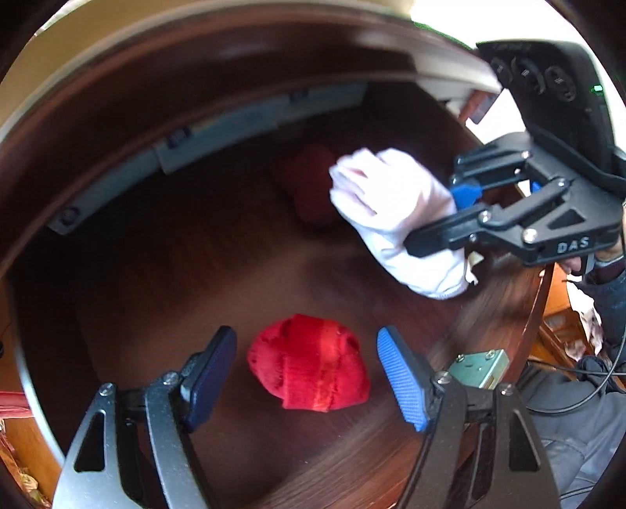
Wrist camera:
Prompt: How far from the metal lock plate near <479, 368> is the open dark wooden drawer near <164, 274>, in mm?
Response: approx 224 millimeters

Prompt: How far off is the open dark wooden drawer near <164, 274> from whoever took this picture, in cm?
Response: Approximately 16.2 centimeters.

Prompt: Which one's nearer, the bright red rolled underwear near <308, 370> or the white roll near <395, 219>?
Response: Going with the white roll.

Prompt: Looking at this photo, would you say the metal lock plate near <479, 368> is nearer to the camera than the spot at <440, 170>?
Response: Yes

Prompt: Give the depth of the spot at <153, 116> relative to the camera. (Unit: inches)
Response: I'd say 3.0 inches.

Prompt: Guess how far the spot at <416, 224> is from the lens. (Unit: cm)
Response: It's about 11.2 centimeters away.

